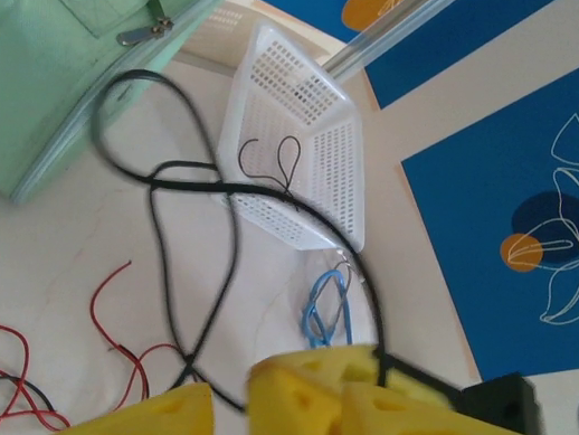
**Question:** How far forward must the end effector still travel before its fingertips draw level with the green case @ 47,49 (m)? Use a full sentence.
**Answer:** Along the gripper's pointing direction, the green case @ 47,49 lies ahead of the fingertips by 0.243 m.

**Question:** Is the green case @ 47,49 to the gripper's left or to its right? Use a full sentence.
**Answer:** Relative to my fingers, the green case @ 47,49 is on my left.

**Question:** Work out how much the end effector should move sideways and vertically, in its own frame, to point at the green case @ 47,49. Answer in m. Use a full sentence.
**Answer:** In the tool frame, pointing the fingers straight at the green case @ 47,49 calls for a shift of 0.150 m to the left and 0.062 m up.

